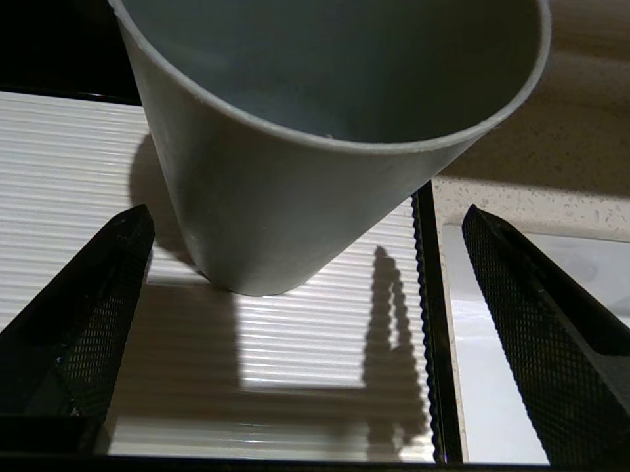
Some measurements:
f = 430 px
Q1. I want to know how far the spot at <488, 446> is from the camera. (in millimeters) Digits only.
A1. 348

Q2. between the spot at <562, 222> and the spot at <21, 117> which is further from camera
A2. spot at <562, 222>

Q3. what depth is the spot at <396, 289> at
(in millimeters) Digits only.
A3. 174

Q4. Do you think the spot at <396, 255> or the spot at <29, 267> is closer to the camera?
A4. spot at <29, 267>

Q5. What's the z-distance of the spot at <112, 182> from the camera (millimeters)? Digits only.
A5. 163

